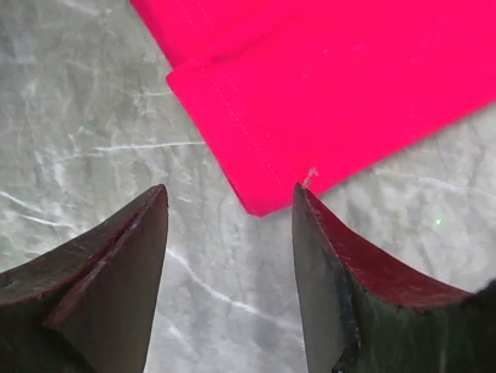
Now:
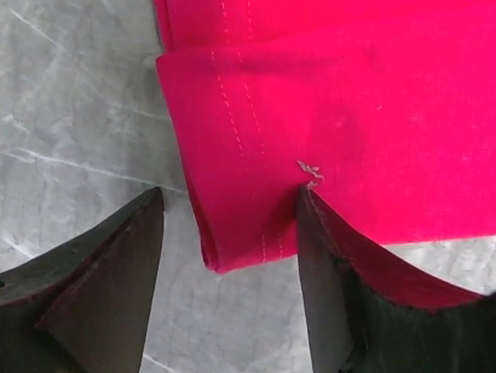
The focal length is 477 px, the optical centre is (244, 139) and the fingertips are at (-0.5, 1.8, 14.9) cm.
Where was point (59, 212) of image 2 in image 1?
[128, 187]
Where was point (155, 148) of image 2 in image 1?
[170, 116]
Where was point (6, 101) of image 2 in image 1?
[77, 118]
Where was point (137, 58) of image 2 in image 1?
[139, 60]
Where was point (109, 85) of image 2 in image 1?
[129, 83]
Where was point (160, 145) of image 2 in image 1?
[173, 114]
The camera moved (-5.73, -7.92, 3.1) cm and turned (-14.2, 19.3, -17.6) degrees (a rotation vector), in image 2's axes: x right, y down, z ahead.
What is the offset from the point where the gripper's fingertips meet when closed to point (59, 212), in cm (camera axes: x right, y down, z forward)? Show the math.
Match in image 1: (128, 187)
Lens distortion: small
Without the rotation = (128, 187) rotated by (14.2, -19.3, 17.6) degrees = (-59, -5)
Disparity in y = -5 - 212 = -217 px
Pixels from centre = -5 - 139 = -144 px
Depth = (focal length * move down - pixels from centre * move ahead) / disparity = (477 * (-7.92) - (-144) * 3.1) / (-217) = (-3777.84 - (-446.4)) / (-217) = -3331.44 / (-217) = 15.4 cm
Right of the camera = (x - centre x) * depth / focal length = (59 - 244) * 15.4 / 477 = -6.0 cm
Down from the camera = (y - centre y) * depth / focal length = (212 - 139) * 15.4 / 477 = 2.4 cm
Offset = (right, down, depth) - fingertips = (-6.0, 2.4, 15.4) - (-0.5, 1.8, 14.9) = (-5.5, 0.6, 0.5) cm
If I closed now, would that point be between the fingertips? no
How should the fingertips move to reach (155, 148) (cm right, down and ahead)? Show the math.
Match in image 1: (170, 116)
Lens distortion: small
Without the rotation = (170, 116) rotated by (14.2, -19.3, 17.6) degrees = (15, -69)
Disparity in y = -69 - 148 = -217 px
Pixels from centre = -69 - 139 = -208 px
Depth = (focal length * move down - pixels from centre * move ahead) / disparity = (477 * (-7.92) - (-208) * 3.1) / (-217) = (-3777.84 - (-644.8)) / (-217) = -3133.04 / (-217) = 14.4 cm
Right of the camera = (x - centre x) * depth / focal length = (155 - 244) * 14.4 / 477 = -2.7 cm
Down from the camera = (y - centre y) * depth / focal length = (148 - 139) * 14.4 / 477 = 0.3 cm
Offset = (right, down, depth) - fingertips = (-2.7, 0.3, 14.4) - (-0.5, 1.8, 14.9) = (-2.2, -1.5, -0.5) cm
If I closed now, would that point be between the fingertips? maybe
